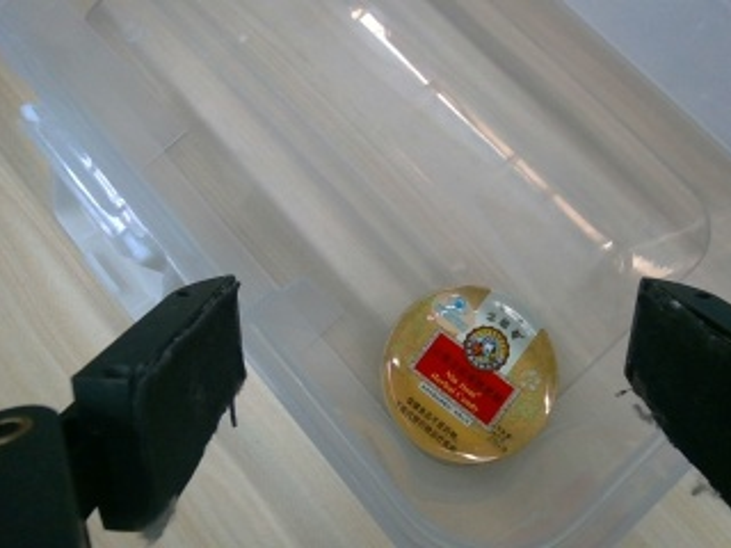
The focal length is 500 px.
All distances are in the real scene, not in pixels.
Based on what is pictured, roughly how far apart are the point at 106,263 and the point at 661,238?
0.858 feet

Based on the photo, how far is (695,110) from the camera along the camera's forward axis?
0.231m

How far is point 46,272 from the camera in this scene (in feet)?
0.804

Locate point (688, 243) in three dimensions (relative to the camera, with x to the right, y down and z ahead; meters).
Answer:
(0.149, -0.014, 0.220)

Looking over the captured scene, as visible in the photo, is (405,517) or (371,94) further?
(371,94)

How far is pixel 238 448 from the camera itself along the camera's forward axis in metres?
0.223

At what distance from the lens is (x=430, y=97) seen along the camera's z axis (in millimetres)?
244

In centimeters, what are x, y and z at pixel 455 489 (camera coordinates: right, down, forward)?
(3.9, 9.3, 21.1)

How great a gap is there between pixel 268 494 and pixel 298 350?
0.063 m

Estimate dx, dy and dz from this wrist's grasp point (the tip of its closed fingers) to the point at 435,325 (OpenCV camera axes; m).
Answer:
(0.013, 0.014, 0.084)

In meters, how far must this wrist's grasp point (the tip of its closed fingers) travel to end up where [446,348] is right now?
0.087

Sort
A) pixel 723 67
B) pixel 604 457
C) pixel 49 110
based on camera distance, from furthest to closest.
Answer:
pixel 49 110 > pixel 723 67 > pixel 604 457

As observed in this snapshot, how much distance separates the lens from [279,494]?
218 millimetres

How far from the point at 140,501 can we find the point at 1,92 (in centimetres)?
28.8

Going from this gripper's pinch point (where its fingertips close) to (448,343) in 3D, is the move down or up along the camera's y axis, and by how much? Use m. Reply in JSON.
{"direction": "down", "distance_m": 0.021}

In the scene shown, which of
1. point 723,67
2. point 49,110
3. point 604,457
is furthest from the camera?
point 49,110

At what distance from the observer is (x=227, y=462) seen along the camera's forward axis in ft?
0.729

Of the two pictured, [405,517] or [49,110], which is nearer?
[405,517]

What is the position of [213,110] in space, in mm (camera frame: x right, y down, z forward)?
(-76, -82, 254)

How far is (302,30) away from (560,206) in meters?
0.158

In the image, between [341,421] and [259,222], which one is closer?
[341,421]

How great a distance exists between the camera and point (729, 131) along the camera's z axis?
22.8cm

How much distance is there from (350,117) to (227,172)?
0.217 feet

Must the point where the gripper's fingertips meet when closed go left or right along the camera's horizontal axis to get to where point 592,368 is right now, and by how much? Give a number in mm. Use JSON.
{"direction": "right", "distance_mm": 86}

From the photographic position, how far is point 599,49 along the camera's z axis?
241 millimetres

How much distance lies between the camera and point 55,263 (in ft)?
0.805

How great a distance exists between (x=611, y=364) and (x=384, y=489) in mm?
113
